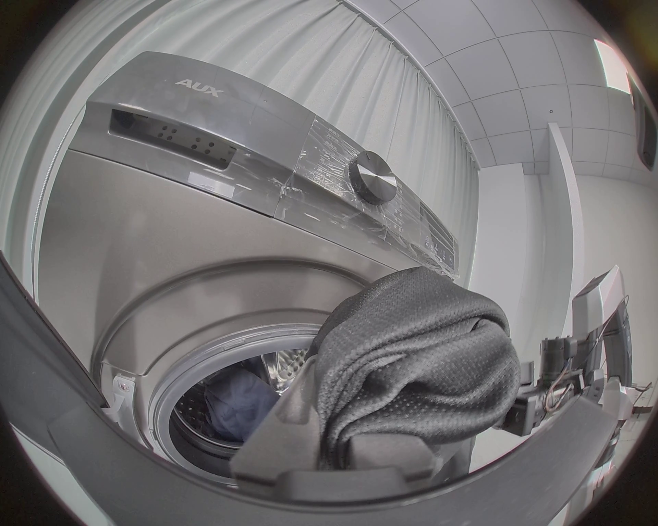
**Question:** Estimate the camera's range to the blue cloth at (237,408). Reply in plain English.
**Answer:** In camera coordinates, the blue cloth at (237,408) has a depth of 11.7 inches.

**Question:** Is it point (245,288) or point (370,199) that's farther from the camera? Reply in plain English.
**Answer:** Of point (245,288) and point (370,199), the one with the larger depth is point (370,199).

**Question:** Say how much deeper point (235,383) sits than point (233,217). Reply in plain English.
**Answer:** Relative to point (233,217), point (235,383) is further back by 8.6 inches.

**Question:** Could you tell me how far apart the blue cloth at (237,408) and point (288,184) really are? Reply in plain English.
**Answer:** Measured in 3D, the distance from the blue cloth at (237,408) to point (288,184) is 17.7 inches.

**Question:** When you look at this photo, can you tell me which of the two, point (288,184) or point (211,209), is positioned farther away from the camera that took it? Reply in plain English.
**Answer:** As for point (288,184) and point (211,209), the farther away is point (288,184).

